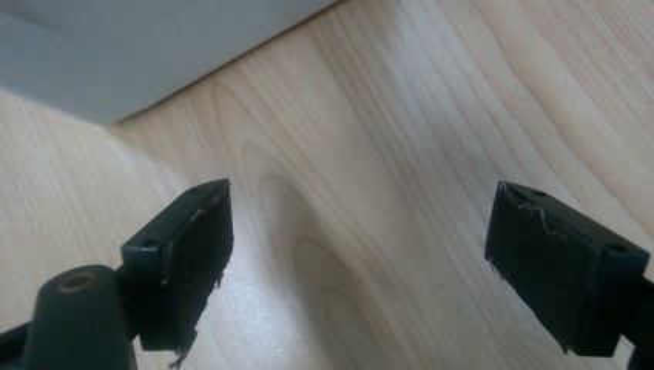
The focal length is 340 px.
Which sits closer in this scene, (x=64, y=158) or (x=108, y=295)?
(x=108, y=295)

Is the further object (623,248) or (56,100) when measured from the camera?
(56,100)

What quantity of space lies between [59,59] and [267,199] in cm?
7.8

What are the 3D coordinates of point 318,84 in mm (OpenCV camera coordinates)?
(-3, -42, 141)

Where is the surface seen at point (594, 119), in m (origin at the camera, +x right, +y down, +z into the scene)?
(0.109, -0.026, 0.135)

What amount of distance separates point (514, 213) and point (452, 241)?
1.83 inches

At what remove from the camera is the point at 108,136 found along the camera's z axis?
14.2 cm

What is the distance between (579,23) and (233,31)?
0.143 m

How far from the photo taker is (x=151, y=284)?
0.063m

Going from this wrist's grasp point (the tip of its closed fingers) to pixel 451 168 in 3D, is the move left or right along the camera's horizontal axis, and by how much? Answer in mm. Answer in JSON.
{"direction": "right", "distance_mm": 41}

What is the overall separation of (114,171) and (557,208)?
155mm

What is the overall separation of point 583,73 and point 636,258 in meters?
0.110

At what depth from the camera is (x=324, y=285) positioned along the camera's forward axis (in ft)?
0.425

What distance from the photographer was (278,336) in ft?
0.418

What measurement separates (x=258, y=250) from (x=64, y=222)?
0.270ft

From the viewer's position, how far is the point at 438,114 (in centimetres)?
13.8

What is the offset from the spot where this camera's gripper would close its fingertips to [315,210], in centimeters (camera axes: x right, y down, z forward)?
(-1.3, 0.4, 2.2)

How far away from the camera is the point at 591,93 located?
0.447ft

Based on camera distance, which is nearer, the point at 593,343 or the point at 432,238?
the point at 593,343

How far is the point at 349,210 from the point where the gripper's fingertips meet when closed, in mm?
21

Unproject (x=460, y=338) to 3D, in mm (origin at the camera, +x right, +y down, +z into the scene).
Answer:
(50, 58, 125)

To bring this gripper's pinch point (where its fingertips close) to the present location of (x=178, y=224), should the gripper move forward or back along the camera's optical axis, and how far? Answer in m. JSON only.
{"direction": "back", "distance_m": 0.042}

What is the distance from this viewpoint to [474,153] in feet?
0.442

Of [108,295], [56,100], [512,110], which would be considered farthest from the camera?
[512,110]

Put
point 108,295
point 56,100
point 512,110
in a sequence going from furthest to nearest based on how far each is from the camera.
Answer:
point 512,110 → point 56,100 → point 108,295

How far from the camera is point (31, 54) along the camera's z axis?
8.9cm

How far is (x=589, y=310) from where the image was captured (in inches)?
2.55
